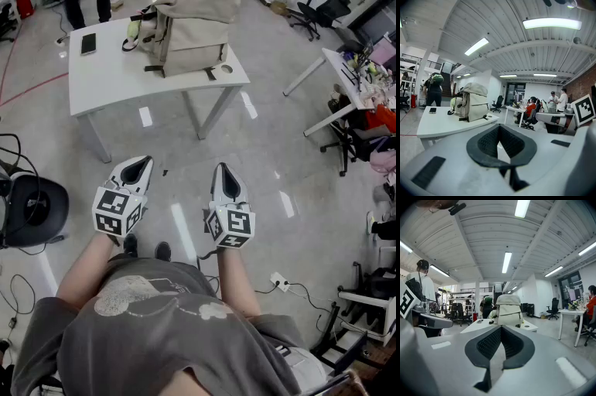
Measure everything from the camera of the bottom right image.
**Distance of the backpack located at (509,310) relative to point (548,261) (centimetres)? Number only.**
324.1

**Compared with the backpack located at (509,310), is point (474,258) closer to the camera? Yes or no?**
no

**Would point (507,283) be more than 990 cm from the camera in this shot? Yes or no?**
no

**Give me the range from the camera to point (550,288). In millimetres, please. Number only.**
2984

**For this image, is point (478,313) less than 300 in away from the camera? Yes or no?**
yes

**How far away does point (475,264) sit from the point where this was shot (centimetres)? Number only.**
216.2

